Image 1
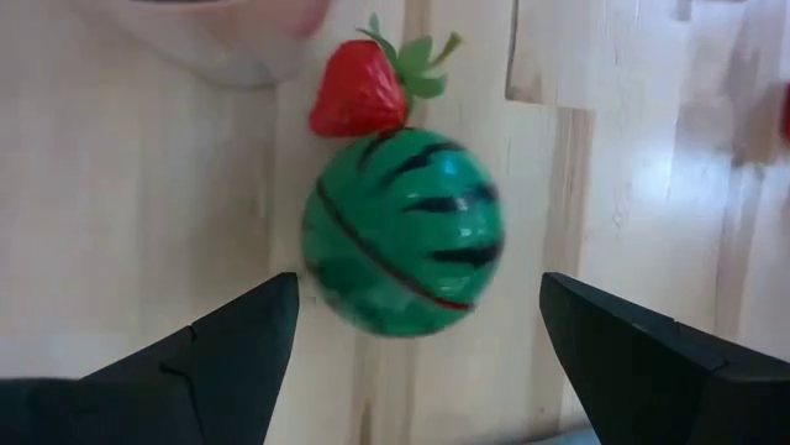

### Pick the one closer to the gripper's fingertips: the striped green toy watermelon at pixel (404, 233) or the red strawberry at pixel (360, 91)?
striped green toy watermelon

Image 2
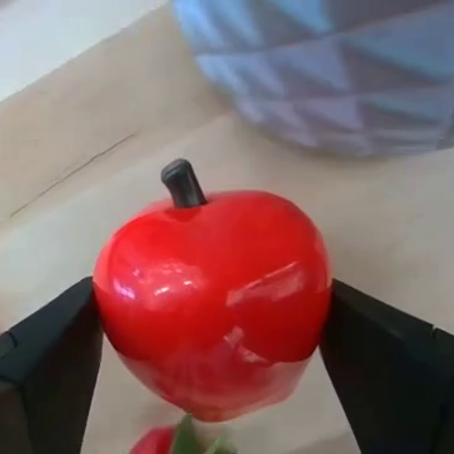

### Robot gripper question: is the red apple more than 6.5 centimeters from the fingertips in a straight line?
No.

